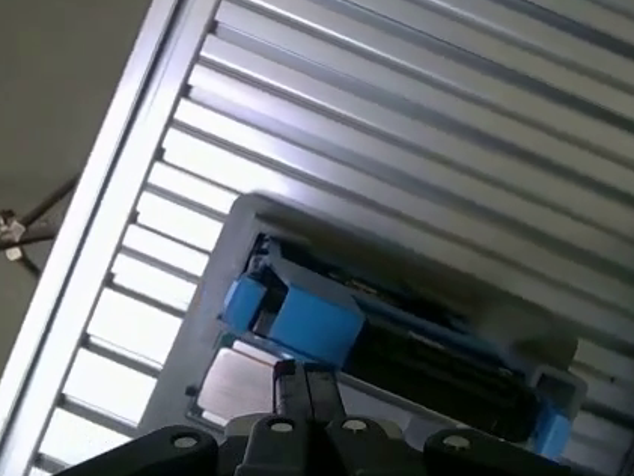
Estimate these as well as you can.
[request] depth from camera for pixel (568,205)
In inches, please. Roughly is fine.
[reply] Pixel (568,205) appears at a camera distance of 14in.
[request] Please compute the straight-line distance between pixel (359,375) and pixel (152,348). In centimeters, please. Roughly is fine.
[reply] The vector from pixel (359,375) to pixel (152,348) has a length of 19cm.
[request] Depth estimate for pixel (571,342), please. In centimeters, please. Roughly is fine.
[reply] Relative to the camera, pixel (571,342) sits at a depth of 36cm.
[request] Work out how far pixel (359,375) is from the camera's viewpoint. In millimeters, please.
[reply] In camera coordinates, pixel (359,375) has a depth of 197mm.
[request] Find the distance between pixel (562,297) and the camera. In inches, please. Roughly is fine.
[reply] The distance between the lens and pixel (562,297) is 14in.
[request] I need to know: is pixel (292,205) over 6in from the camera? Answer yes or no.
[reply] Yes
